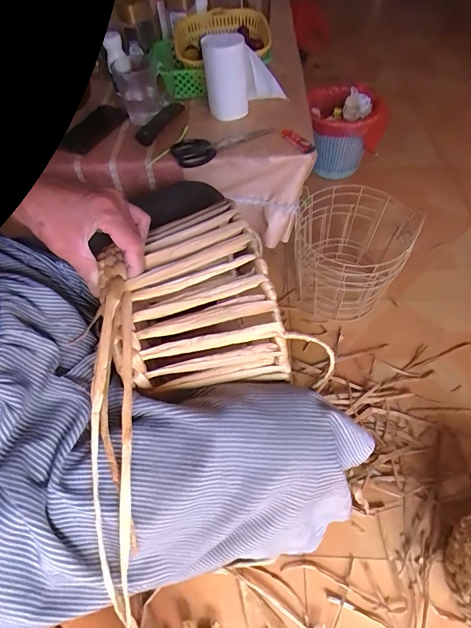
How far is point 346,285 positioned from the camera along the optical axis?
33.05 inches

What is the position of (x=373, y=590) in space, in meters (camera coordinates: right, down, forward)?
(0.239, 0.479, 0.627)

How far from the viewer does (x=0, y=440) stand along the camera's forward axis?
0.326 m

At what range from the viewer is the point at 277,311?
0.356 metres

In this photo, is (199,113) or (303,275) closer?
(199,113)

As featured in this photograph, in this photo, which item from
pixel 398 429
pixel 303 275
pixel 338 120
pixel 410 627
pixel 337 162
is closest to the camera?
pixel 410 627

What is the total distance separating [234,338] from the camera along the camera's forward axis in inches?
14.38

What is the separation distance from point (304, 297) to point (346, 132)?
0.574m

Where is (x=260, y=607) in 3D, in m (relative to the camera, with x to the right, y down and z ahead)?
(0.044, 0.505, 0.623)

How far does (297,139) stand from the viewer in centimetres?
66.3

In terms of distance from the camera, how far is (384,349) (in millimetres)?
892

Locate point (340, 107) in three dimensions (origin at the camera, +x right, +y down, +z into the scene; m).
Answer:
(0.335, -0.655, 1.152)

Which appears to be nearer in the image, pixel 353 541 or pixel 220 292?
pixel 220 292

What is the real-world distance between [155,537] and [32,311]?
0.259 metres

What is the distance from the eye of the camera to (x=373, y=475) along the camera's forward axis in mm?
720

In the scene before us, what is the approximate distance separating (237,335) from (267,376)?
6.3cm

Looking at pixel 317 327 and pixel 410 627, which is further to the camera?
pixel 317 327

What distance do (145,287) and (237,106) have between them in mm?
521

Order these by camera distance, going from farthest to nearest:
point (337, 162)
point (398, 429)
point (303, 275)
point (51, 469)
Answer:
point (337, 162)
point (303, 275)
point (398, 429)
point (51, 469)

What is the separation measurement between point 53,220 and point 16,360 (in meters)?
0.138

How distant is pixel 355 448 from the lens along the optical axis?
47.5 cm

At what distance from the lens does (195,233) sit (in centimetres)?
39.6

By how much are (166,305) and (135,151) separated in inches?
17.47
